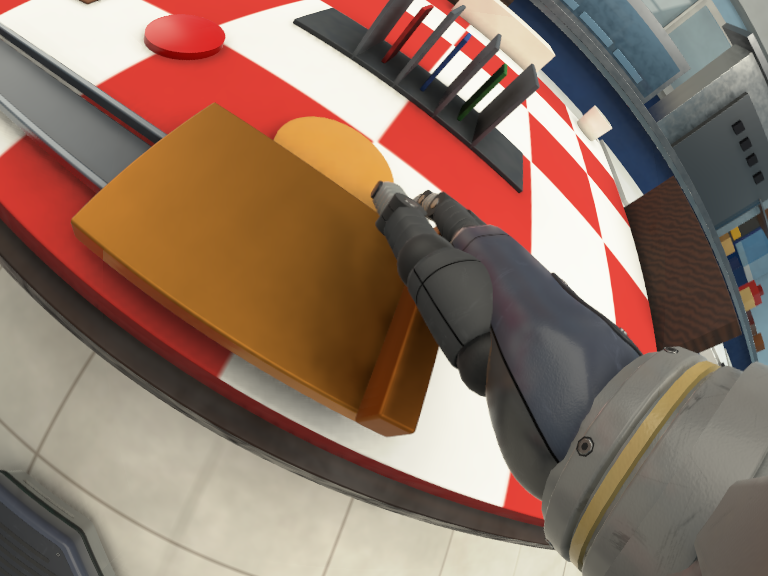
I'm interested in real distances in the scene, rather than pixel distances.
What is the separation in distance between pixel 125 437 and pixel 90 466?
0.12 m

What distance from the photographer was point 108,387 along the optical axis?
67.2 centimetres

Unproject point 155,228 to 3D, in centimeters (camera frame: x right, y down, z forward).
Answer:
(-10.6, -2.8, 14.2)

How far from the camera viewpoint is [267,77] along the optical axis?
275mm

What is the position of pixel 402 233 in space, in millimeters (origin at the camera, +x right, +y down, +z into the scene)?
(7, -21, 136)

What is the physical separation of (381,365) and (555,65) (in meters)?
2.32

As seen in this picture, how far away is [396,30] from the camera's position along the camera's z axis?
0.49 meters

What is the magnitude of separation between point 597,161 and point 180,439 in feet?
4.47

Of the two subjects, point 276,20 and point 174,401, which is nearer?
point 174,401

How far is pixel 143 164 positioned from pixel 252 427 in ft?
0.54

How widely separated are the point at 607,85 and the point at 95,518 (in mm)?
2949

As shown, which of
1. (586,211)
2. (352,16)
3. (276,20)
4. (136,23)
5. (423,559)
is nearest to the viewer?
(136,23)

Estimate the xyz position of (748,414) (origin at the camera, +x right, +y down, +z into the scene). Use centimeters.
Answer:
(5.7, 2.0, 3.3)

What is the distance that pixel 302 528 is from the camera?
78.2 cm

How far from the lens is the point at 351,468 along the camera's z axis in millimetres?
219

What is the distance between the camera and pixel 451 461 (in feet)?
0.71

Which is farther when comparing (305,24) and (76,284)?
(305,24)

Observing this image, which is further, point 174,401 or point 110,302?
point 174,401

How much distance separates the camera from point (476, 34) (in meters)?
0.80

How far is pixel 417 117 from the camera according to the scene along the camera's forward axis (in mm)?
377

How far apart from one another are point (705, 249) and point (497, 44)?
650 mm

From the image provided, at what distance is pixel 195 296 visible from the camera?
0.465 ft

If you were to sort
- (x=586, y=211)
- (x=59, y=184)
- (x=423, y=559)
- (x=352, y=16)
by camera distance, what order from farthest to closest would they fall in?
(x=423, y=559) > (x=586, y=211) > (x=352, y=16) > (x=59, y=184)
